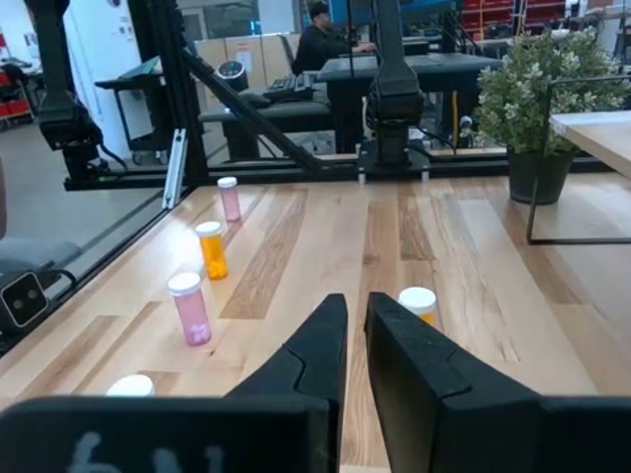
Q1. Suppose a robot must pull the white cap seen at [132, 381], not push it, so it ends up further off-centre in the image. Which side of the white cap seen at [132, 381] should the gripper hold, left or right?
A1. left

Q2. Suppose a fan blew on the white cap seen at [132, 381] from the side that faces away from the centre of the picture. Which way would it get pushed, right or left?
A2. right

